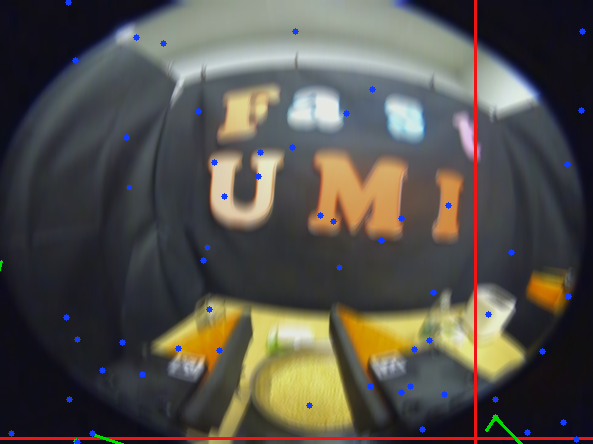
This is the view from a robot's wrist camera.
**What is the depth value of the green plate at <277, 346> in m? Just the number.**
0.488

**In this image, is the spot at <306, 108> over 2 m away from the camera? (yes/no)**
No

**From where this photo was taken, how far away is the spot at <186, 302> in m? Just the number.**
0.792

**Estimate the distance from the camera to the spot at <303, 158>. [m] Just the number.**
0.717

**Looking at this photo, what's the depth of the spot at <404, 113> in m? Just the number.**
0.654

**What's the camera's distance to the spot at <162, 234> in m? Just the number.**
0.741

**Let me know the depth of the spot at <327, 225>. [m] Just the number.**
0.717

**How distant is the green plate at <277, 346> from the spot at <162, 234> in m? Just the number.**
0.708

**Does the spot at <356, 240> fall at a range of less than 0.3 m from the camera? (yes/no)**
No

